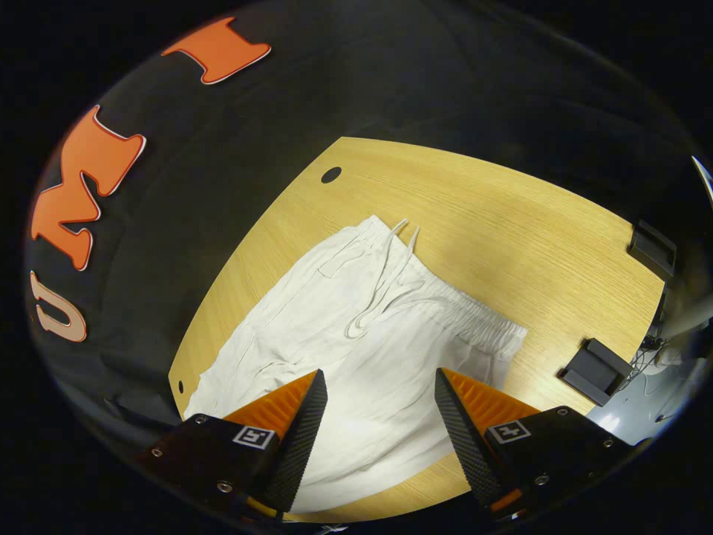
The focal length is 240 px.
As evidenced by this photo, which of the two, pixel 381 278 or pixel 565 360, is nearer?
pixel 565 360

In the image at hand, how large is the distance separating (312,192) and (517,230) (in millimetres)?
409

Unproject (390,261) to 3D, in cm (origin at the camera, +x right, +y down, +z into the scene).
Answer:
(4.3, -0.9, 30.0)

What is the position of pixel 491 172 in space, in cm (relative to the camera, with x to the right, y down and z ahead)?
(19.9, -16.6, 28.9)

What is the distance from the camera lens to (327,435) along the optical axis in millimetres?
221

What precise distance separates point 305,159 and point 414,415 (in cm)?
64.7

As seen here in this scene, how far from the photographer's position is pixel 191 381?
0.459 meters

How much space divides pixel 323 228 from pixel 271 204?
0.840 ft

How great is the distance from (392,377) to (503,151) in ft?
2.714

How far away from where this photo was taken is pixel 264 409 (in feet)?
0.297

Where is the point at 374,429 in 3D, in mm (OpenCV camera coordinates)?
(16, 196, 197)

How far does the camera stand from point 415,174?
0.361m

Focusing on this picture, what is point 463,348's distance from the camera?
0.206 metres

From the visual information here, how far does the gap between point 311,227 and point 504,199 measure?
32.7 centimetres

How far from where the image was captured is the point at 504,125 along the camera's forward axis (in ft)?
1.708

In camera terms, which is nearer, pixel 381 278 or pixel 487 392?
pixel 487 392

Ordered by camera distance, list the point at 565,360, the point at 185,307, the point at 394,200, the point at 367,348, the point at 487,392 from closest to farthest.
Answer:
the point at 487,392
the point at 565,360
the point at 367,348
the point at 394,200
the point at 185,307

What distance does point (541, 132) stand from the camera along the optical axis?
49.2 centimetres

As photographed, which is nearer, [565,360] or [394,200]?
[565,360]

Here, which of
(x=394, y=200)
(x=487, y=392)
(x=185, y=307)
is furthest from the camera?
(x=185, y=307)

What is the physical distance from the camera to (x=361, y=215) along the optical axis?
14.81 inches

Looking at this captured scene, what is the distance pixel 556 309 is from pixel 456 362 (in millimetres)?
126

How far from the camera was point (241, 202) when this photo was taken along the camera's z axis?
51.5 centimetres
